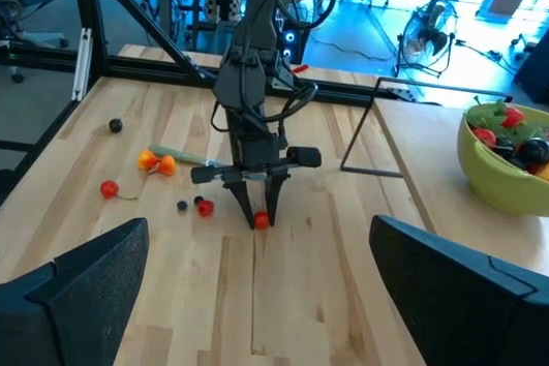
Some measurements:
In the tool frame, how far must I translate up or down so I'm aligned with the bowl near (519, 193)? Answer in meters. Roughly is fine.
down: 0.06

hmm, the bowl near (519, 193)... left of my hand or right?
right

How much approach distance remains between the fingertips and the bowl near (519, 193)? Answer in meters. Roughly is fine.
0.18

